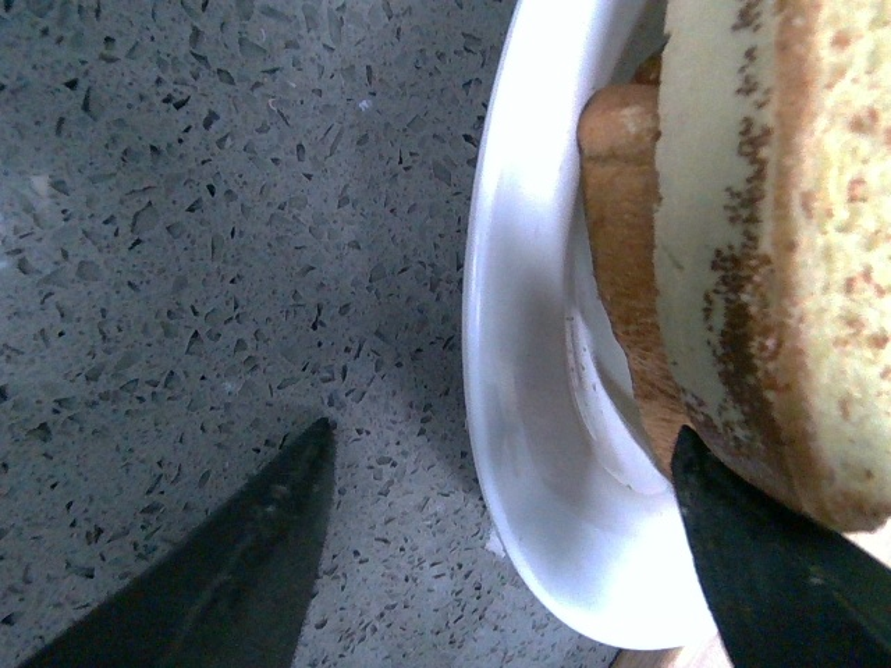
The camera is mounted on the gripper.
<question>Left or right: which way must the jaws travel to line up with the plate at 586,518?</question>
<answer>Right</answer>
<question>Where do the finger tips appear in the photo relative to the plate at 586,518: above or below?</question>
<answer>Above</answer>
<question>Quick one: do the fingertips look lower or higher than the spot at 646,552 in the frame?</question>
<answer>Higher</answer>
